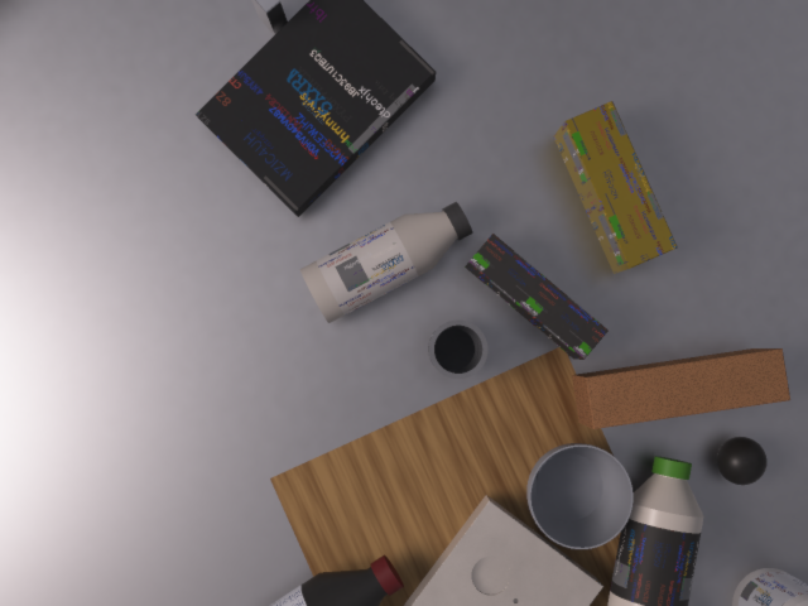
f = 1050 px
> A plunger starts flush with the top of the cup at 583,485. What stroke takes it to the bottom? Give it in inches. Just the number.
2
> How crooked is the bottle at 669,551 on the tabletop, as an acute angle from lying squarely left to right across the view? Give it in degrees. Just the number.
79
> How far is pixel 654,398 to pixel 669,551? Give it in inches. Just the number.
5
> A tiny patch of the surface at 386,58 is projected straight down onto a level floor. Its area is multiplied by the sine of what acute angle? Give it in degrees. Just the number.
90
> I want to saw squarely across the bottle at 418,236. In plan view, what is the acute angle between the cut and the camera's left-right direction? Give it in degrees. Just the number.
62
